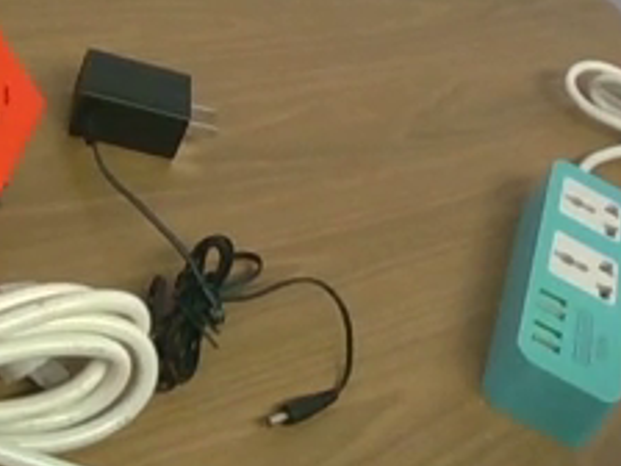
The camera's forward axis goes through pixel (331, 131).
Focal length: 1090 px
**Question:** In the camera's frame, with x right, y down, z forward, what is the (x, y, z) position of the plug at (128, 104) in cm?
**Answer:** [-8.6, -1.1, 46.5]

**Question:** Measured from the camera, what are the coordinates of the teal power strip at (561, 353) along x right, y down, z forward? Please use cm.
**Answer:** [9.3, 9.0, 44.2]

